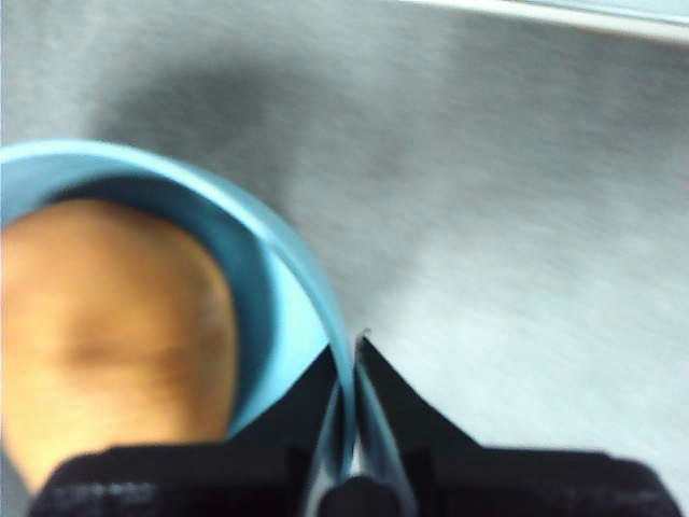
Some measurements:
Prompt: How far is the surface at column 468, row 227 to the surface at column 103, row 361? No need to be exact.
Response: 11 cm

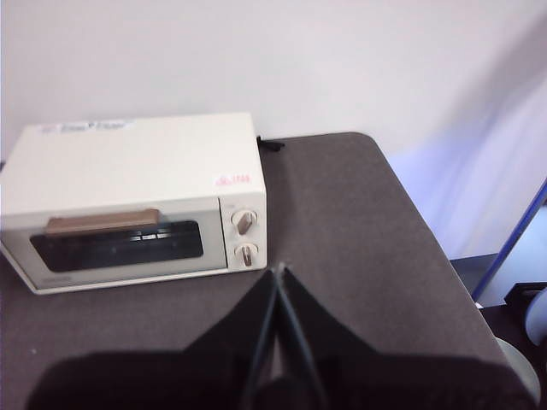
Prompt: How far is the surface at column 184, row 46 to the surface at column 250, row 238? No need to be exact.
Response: 42 cm

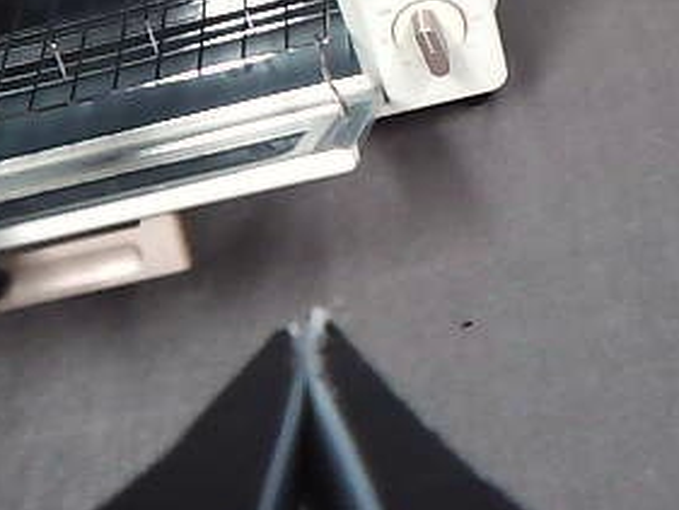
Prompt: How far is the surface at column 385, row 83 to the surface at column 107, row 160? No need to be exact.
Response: 16 cm

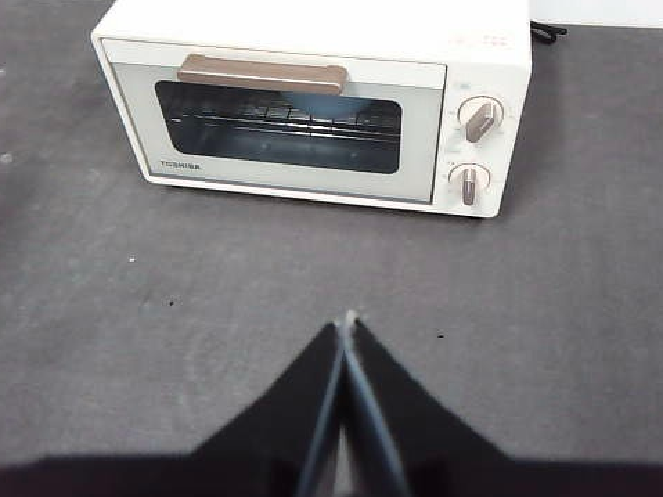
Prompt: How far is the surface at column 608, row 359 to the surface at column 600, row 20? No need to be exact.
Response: 53 cm

